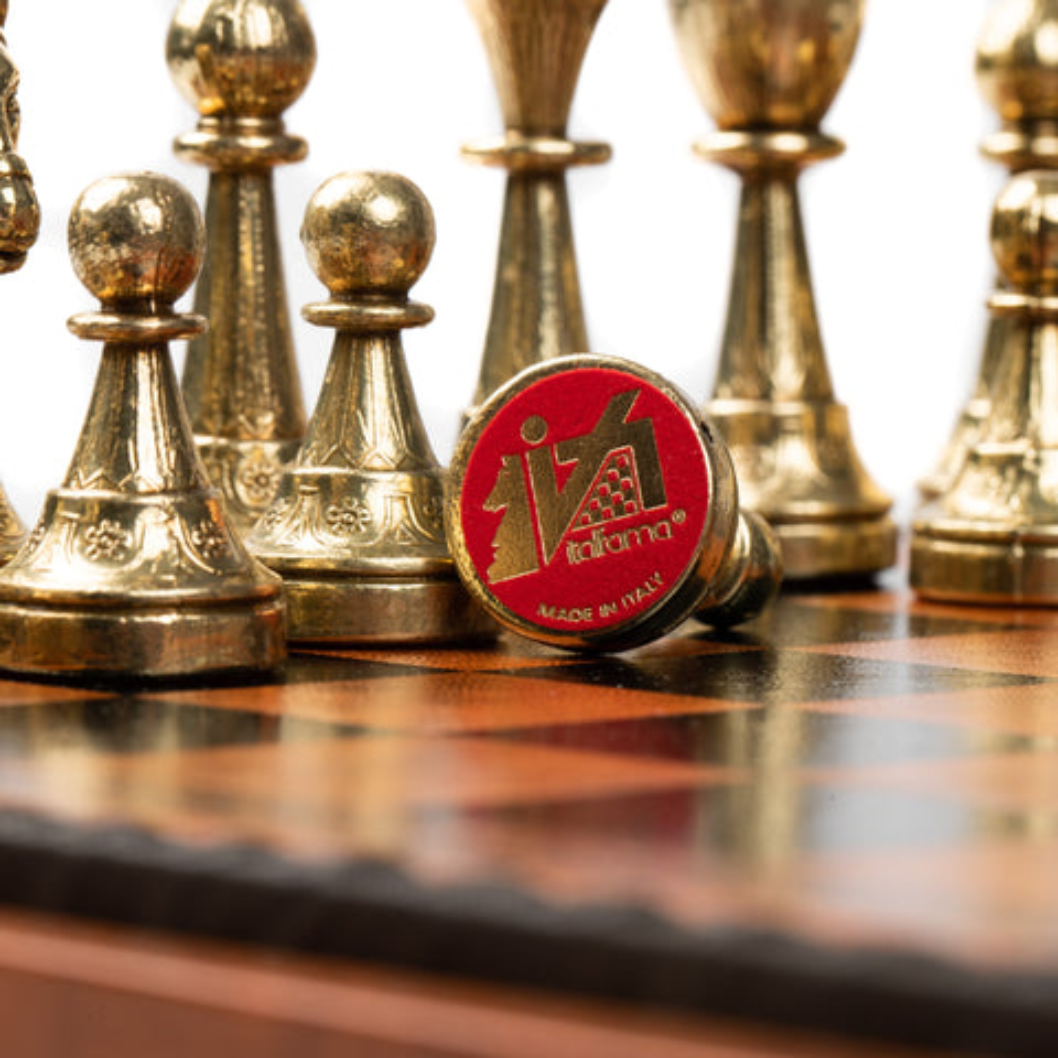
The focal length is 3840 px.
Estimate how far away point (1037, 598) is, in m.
0.379
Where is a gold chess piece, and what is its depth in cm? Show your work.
Pixel: (364, 441)
Opposite edges: (369, 173), (369, 640)
Size in the image = 640 - 173 = 467 px
Actual size ≈ 4.2 cm
Depth = focal length * actual size / size in the image = 3840 * 4.2 / 467 = 34.5 cm
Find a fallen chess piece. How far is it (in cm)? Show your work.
Pixel: (600, 510)
Opposite edges: (459, 439), (772, 594)
Size in the image = sqrt((772 - 459)^2 + (594 - 439)^2) = 349 px
Actual size ≈ 3.0 cm
Depth = focal length * actual size / size in the image = 3840 * 3.0 / 349 = 33.0 cm
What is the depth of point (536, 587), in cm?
33.5
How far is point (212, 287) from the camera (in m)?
0.375
